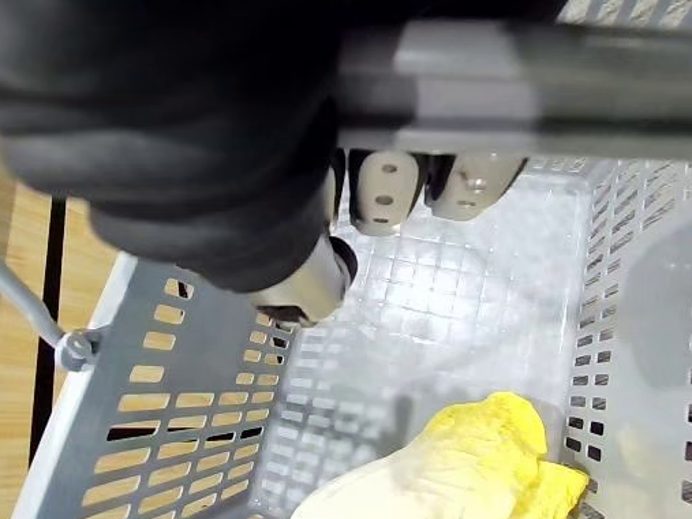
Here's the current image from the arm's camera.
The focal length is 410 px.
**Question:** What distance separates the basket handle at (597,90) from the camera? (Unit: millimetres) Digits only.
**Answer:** 53

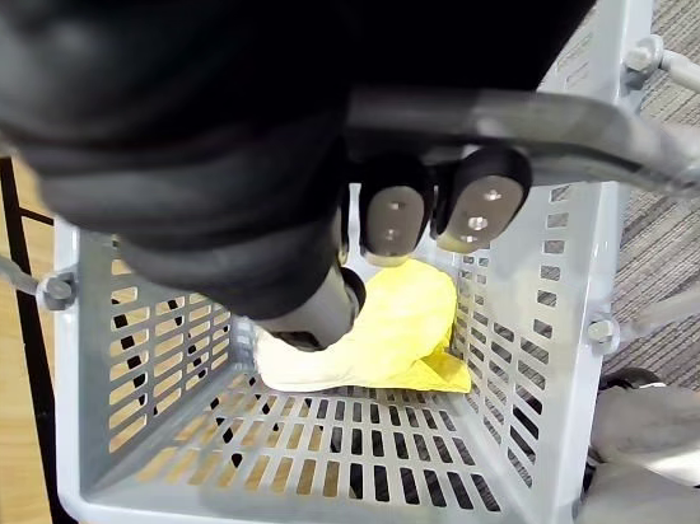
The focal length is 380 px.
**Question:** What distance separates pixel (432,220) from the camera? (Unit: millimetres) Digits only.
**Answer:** 104

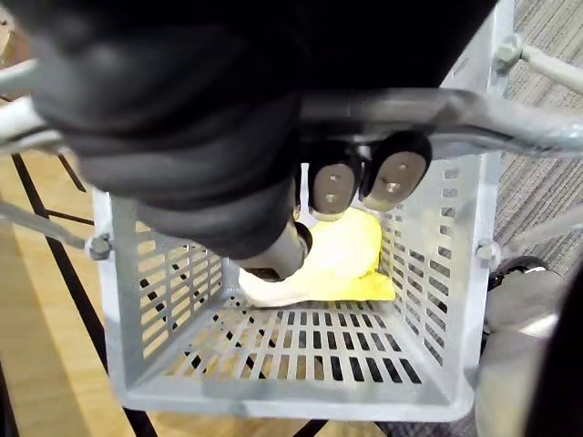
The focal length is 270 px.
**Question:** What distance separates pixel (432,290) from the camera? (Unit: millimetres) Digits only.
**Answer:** 252

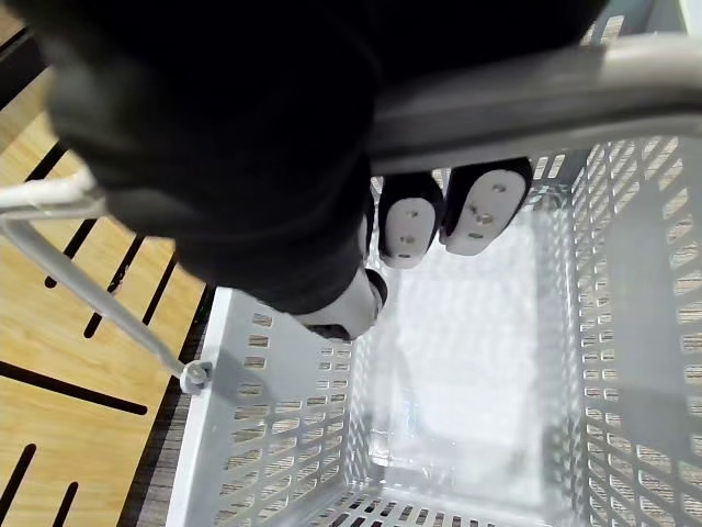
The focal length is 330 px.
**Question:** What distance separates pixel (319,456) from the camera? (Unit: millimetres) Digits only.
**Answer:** 299

